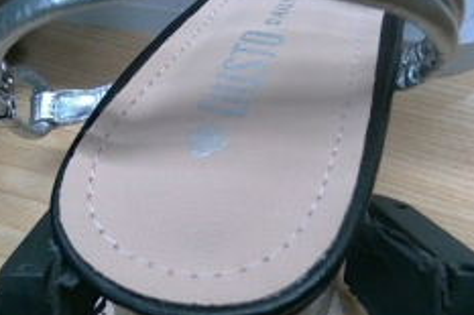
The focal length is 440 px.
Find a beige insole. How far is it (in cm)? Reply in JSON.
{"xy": [208, 183], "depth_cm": 6.9}
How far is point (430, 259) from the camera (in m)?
0.067
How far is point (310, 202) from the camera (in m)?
0.064
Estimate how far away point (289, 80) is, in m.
0.080
